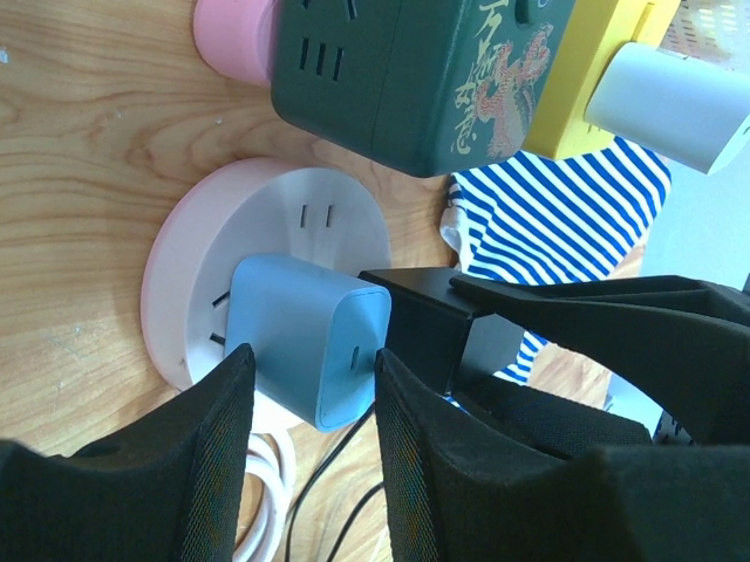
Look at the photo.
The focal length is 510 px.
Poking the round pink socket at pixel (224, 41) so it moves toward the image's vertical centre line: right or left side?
left

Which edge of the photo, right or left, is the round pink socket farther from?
right

